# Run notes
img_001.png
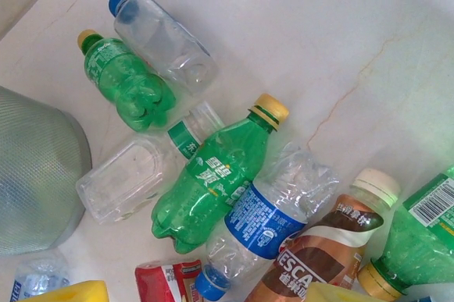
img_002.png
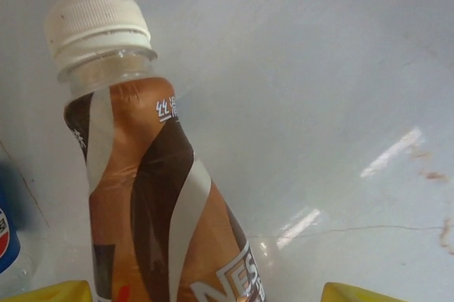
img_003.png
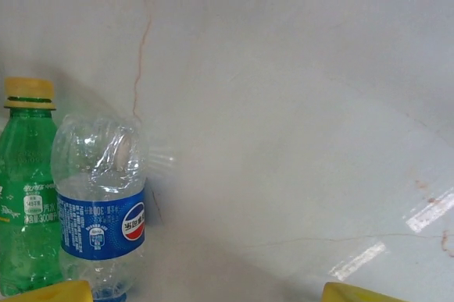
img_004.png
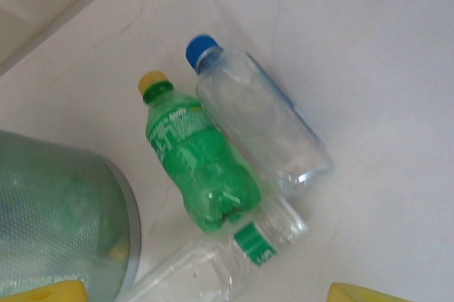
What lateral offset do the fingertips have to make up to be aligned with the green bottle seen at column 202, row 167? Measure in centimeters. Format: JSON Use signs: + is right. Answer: {"right_cm": -0.3}
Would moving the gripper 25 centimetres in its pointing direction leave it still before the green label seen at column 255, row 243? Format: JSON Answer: {"result": false}
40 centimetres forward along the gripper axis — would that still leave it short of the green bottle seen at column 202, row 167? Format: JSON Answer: {"result": false}
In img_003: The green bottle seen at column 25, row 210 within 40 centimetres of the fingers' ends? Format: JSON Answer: {"result": true}
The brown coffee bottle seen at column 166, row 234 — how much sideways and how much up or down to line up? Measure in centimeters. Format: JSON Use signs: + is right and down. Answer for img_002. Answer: {"right_cm": -1.0, "down_cm": -2.8}
